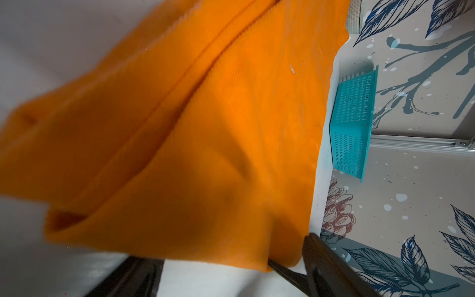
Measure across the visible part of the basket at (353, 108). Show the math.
True span ≈ 34.2 cm
Opposite edges: (344, 172), (357, 74)
Span in pixels = √((357 - 344)² + (172 - 74)²) = 99 px
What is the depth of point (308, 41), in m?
0.19
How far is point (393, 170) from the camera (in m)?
0.68
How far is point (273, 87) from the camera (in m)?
0.14
